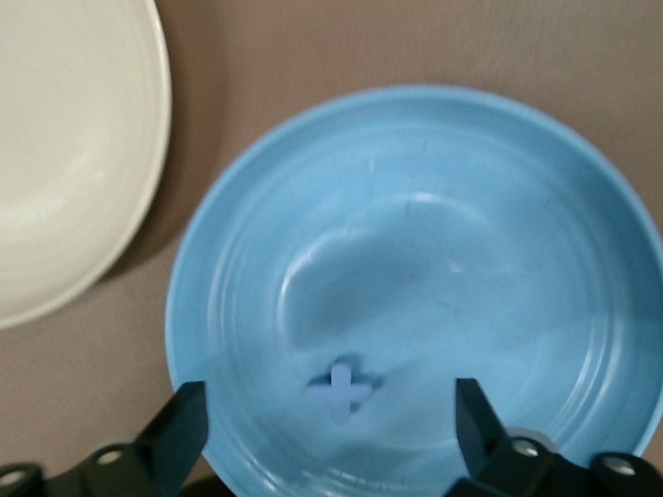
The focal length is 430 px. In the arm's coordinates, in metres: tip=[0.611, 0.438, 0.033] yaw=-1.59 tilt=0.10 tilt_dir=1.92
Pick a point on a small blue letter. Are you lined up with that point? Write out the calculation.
Small blue letter: at (343, 387)
Where the gripper would land: (338, 360)
Offset right in the image ~ 0.003 m
Offset up in the image ~ -0.012 m
Image right, in the arm's axes = (cos(yaw), sin(yaw)) = (cos(-1.59), sin(-1.59)) = (-0.019, -1.000)
Image up, in the arm's axes = (-sin(yaw), cos(yaw)) = (1.000, -0.019)
Move = offset right * image right + offset up * image up = 0.003 * (-0.019, -1.000) + (-0.012) * (1.000, -0.019) = (-0.012, -0.003) m
New position = tip + move = (0.611, 0.438) + (-0.012, -0.003) = (0.599, 0.435) m
Distance to move = sqrt((-0.012)**2 + (-0.003)**2) = 0.012 m
Lined up (within 0.02 m)? 0.012 < 0.02, so yes
